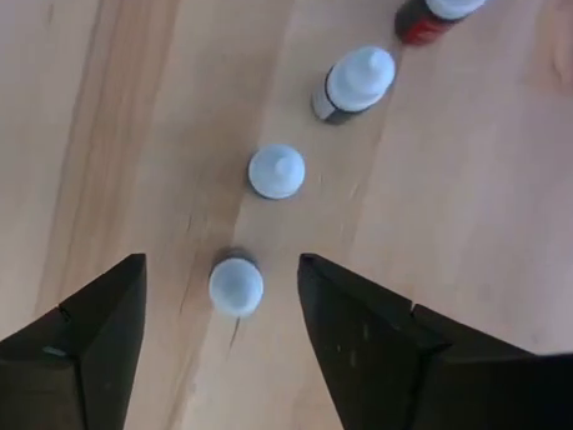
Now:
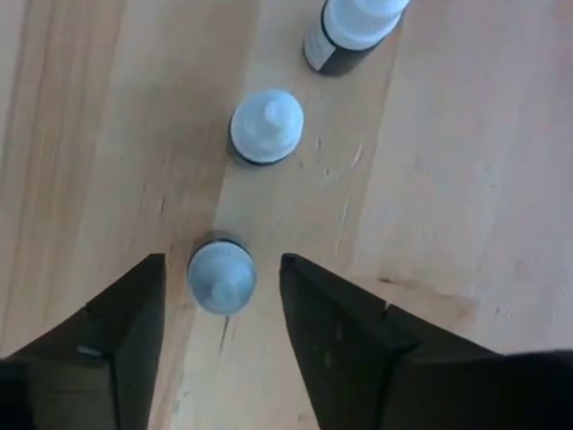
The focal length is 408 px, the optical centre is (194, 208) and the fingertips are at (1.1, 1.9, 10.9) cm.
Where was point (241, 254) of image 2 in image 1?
[252, 269]
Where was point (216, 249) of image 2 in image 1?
[232, 264]
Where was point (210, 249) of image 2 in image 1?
[227, 264]
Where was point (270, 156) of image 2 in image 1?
[278, 194]
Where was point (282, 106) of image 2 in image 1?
[289, 164]
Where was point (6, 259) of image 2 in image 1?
[59, 263]
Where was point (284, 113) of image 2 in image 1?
[289, 168]
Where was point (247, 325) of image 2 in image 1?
[256, 328]
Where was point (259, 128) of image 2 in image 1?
[270, 174]
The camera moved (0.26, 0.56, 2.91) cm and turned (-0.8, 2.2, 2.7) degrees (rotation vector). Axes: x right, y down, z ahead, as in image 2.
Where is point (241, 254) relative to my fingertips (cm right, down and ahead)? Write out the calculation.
Same point in image 1: (252, 269)
Lens distortion: small
Corrected for the turn = (252, 269) rotated by (0.8, -2.2, -2.7) degrees = (239, 260)
Disparity in y = 260 − 254 = 6 px, too small to triangulate
Depth by eye ≈ 9.9 cm
Right of the camera = (x − centre x) × depth / focal length = (241 − 194) × 9.9 / 408 = 1.1 cm
Down from the camera = (y − centre y) × depth / focal length = (254 − 208) × 9.9 / 408 = 1.1 cm
From the fingertips = (right, down, depth) − fingertips = (1.1, 1.1, 9.9) − (1.1, 1.9, 10.9) = (0.0, -0.8, -1.0) cm
Between the fingers? maybe
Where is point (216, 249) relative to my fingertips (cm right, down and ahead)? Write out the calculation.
Same point in image 1: (232, 264)
Lens distortion: small
Corrected for the turn = (232, 264) rotated by (0.8, -2.2, -2.7) degrees = (219, 257)
Disparity in y = 257 − 249 = 8 px, too small to triangulate
Depth by eye ≈ 10.0 cm
Right of the camera = (x − centre x) × depth / focal length = (216 − 194) × 10.0 / 408 = 0.5 cm
Down from the camera = (y − centre y) × depth / focal length = (249 − 208) × 10.0 / 408 = 1.0 cm
From the fingertips = (right, down, depth) − fingertips = (0.5, 1.0, 10.0) − (1.1, 1.9, 10.9) = (-0.6, -0.9, -0.9) cm
Between the fingers? maybe
